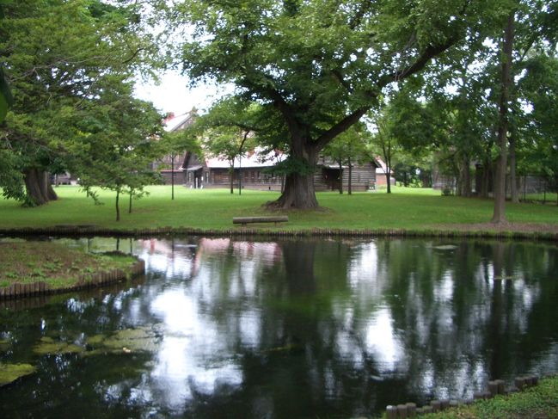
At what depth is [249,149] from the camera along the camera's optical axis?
49060 mm

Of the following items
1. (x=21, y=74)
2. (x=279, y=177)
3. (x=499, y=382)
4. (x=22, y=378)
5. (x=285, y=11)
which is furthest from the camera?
(x=279, y=177)

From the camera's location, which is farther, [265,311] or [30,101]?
[30,101]

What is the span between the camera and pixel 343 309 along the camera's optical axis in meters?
10.9

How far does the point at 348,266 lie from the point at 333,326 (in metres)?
6.30

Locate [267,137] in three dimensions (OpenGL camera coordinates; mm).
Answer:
(-667, 4315, -32343)

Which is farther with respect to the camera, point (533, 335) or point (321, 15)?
point (321, 15)

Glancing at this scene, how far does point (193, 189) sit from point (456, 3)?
1719 inches

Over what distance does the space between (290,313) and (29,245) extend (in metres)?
8.20

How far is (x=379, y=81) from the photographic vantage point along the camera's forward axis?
77.2ft

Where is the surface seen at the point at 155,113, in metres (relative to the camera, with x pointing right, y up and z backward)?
(-4.53, 3.53, -19.82)

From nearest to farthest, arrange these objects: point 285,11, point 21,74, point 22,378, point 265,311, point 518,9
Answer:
1. point 22,378
2. point 265,311
3. point 21,74
4. point 518,9
5. point 285,11

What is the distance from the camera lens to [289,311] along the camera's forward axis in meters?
10.7

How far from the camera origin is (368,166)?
5813 centimetres

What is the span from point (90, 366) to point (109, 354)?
1.86 feet

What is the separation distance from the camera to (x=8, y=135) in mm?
12651

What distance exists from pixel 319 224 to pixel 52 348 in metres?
17.1

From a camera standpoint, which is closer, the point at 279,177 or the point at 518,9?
the point at 518,9

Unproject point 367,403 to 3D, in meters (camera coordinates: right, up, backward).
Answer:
(1.07, -2.33, -6.52)

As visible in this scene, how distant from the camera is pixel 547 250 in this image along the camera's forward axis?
1926cm

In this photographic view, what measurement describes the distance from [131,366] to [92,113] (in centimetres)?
936

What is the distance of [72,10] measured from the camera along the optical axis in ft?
53.1

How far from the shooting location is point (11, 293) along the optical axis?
37.6ft
